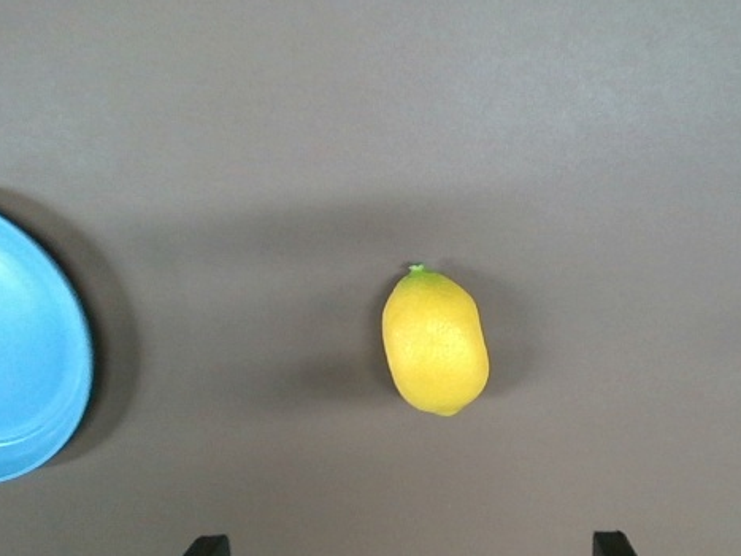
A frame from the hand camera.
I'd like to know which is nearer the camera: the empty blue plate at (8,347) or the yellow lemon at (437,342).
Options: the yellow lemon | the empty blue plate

the yellow lemon

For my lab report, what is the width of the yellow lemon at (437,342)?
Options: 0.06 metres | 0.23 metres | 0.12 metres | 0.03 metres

0.06 metres

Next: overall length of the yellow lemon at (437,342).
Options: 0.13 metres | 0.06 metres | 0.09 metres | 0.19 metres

0.09 metres

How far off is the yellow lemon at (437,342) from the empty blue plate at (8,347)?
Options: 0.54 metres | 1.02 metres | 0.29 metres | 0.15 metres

0.29 metres

